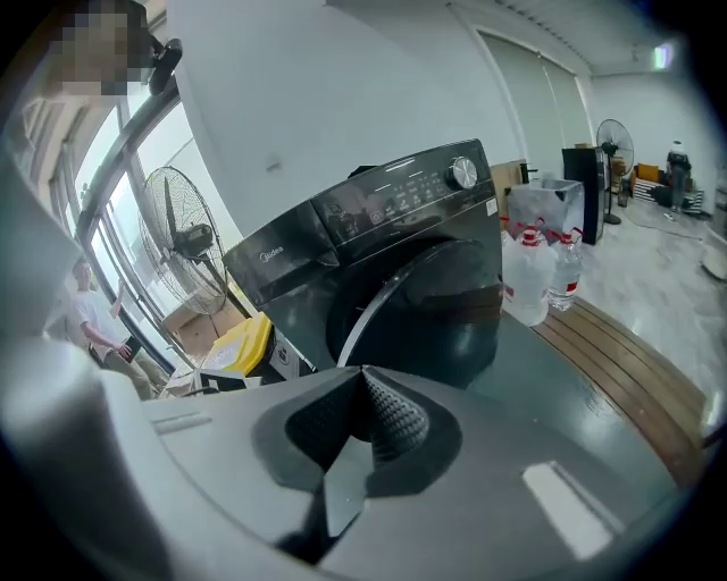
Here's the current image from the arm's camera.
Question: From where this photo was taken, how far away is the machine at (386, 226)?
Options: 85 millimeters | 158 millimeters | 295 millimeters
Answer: 295 millimeters

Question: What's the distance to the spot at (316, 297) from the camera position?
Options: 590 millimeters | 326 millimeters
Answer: 326 millimeters

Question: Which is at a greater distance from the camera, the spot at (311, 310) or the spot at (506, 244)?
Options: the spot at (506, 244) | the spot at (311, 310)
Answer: the spot at (506, 244)

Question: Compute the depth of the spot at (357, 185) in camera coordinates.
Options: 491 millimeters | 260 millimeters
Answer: 260 millimeters

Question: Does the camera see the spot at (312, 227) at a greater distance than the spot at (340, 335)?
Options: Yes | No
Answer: No

